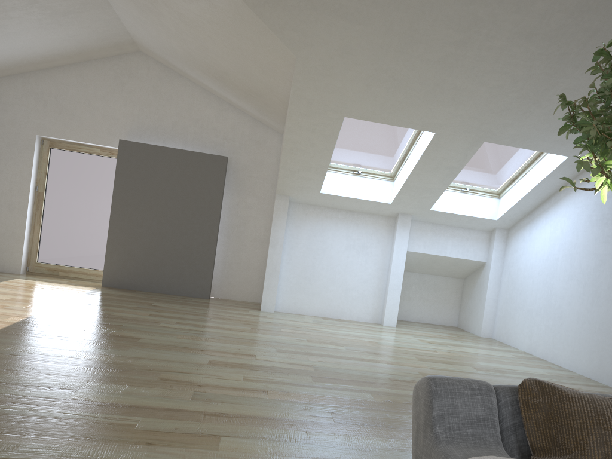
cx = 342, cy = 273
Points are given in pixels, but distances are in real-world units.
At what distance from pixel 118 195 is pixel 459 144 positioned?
16.8 ft

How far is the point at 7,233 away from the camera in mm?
8126

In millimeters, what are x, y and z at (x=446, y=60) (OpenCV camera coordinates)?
(954, -1969, 4892)

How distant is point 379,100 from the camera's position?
551 centimetres

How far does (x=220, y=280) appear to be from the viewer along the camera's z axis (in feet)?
28.3

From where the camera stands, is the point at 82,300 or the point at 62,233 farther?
the point at 62,233

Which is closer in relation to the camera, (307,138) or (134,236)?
(307,138)

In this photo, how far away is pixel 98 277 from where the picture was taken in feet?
28.0

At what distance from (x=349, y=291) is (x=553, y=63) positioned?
4335 millimetres

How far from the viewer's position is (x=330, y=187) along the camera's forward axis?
7.57 metres

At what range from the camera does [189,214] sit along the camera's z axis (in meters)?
8.19

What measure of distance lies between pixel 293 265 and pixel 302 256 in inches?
7.2

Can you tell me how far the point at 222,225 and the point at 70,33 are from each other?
130 inches

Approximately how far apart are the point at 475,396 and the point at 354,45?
411 cm

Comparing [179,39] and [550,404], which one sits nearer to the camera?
[550,404]

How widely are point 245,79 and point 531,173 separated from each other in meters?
3.91

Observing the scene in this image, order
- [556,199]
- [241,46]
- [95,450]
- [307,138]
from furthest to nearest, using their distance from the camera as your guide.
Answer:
[556,199] > [307,138] > [241,46] > [95,450]

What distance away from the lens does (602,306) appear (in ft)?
19.2

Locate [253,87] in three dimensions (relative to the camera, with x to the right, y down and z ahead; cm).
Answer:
(-115, -239, 683)

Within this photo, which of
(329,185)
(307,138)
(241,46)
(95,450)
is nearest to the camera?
(95,450)

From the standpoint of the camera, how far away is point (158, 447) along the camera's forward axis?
7.99ft

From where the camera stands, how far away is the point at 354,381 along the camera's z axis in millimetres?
4224

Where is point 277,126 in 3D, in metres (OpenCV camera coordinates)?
(-1.01, -2.28, 8.22)
